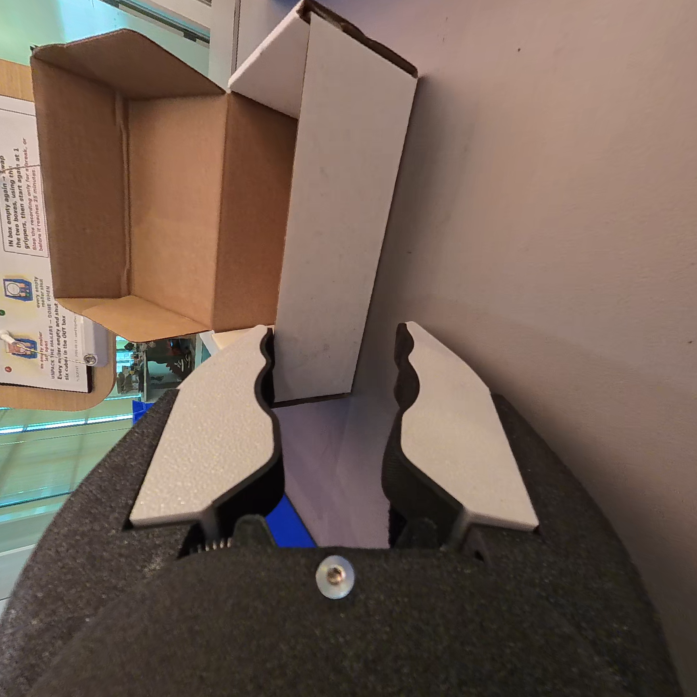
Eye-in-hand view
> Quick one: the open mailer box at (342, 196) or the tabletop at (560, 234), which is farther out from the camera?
The open mailer box.
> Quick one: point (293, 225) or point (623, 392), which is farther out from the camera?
Point (293, 225).
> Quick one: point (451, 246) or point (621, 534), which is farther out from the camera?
Point (451, 246).
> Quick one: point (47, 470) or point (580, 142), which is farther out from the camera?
Point (47, 470).
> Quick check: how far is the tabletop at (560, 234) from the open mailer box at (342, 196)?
7.8 centimeters.
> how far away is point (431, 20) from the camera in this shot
13.2 centimeters.
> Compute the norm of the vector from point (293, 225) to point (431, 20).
10.1 centimeters.
